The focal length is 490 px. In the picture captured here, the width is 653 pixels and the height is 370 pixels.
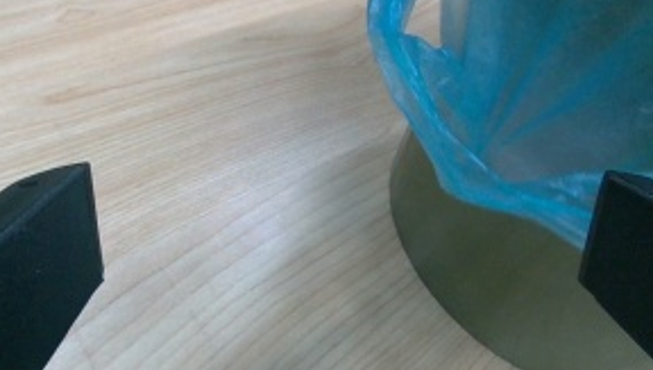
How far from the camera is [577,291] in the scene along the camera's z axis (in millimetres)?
168

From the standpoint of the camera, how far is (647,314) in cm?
8.3

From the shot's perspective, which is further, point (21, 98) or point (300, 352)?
point (21, 98)

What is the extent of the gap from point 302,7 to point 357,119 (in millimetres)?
103

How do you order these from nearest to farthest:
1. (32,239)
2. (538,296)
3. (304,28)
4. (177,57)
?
(32,239) → (538,296) → (177,57) → (304,28)

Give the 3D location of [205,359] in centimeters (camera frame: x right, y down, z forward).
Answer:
(-4.4, 6.2, 17.5)

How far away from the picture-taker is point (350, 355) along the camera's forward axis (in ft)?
0.625

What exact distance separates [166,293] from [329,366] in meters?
0.067

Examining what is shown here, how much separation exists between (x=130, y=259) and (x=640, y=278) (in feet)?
0.546

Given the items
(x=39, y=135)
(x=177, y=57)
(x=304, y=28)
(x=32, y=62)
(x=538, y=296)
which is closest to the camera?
(x=538, y=296)

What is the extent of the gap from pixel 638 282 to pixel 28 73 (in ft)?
0.839

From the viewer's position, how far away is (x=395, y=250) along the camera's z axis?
22.6 cm

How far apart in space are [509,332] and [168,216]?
0.472 feet

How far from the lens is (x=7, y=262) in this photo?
0.209ft

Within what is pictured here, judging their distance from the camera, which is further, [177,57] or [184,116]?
[177,57]

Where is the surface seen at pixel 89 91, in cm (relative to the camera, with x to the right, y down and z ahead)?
(-11.7, -4.6, 23.4)

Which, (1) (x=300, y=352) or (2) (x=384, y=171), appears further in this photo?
(2) (x=384, y=171)

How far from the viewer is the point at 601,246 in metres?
0.091

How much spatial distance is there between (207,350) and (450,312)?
10.1 centimetres

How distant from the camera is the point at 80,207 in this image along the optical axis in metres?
0.084

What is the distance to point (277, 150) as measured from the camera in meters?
0.243

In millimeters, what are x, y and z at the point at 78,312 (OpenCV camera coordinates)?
(-43, 22, 83)

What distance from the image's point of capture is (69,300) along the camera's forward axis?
8.0 cm
